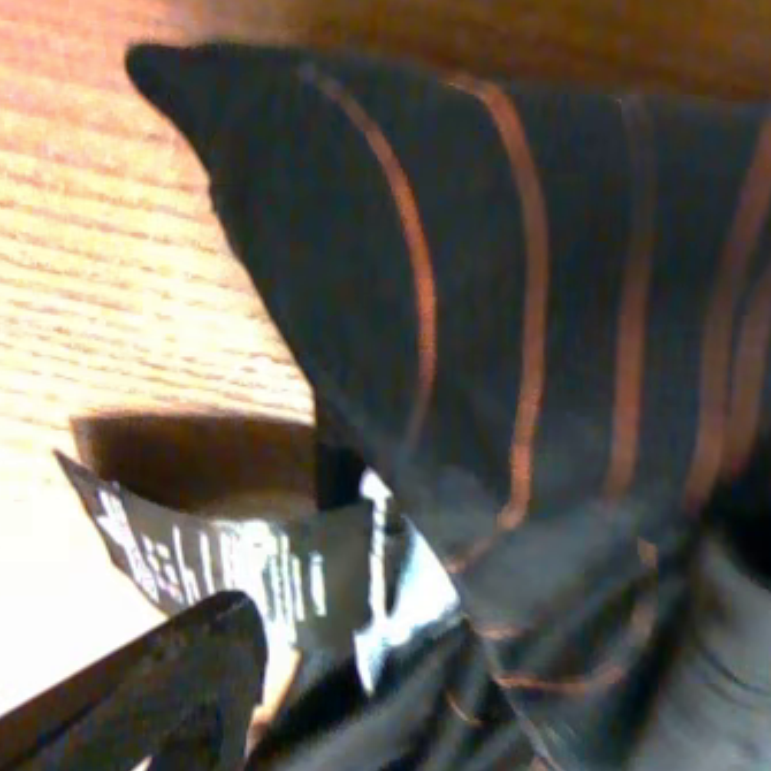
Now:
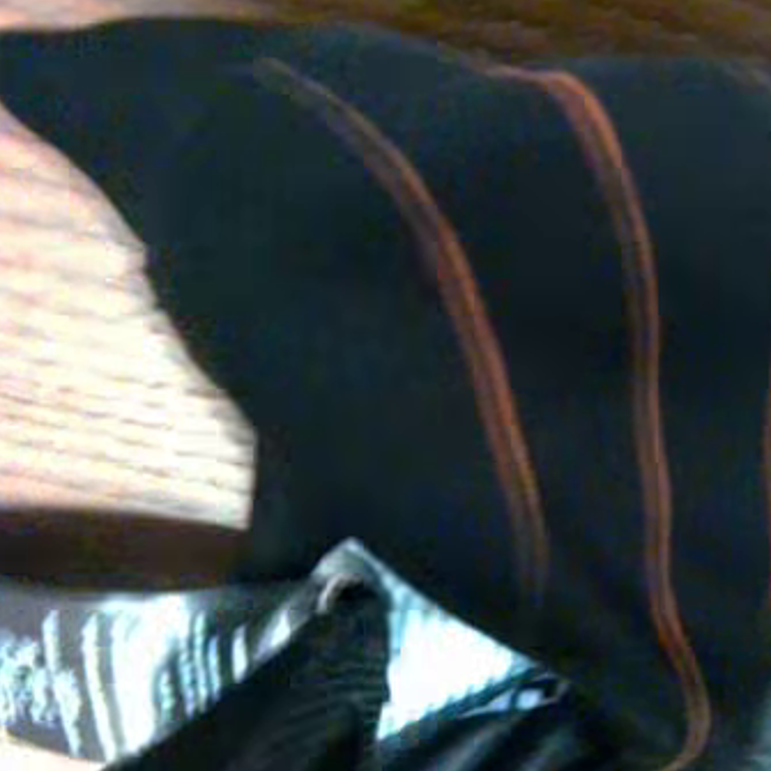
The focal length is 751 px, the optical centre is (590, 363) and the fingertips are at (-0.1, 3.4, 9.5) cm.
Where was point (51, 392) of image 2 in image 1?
[183, 341]
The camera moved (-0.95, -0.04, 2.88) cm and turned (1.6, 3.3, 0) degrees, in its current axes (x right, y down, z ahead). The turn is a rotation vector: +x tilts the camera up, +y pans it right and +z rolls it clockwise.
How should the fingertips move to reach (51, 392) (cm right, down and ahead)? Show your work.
In image 1: (183, 341)
Lens distortion: small
With the camera's turn undone = (183, 341) rotated by (-1.6, -3.3, 0) degrees = (125, 362)
Parallax in x = 125 - 51 = 74 px
Pixels from centre = 125 - 590 = -465 px
Depth = (focal length * move right - pixels from centre * move ahead) / parallax = (751 * (-0.95) - (-465) * 2.88) / 74 = (-713.45 - (-1339.2)) / 74 = 625.75 / 74 = 8.5 cm
Right of the camera = (x - centre x) * depth / focal length = (51 - 590) * 8.5 / 751 = -6.1 cm
Down from the camera = (y - centre y) * depth / focal length = (392 - 363) * 8.5 / 751 = 0.3 cm
Offset = (right, down, depth) - fingertips = (-6.1, 0.3, 8.5) - (-0.1, 3.4, 9.5) = (-6.0, -3.1, -1.0) cm
Between the fingers? no
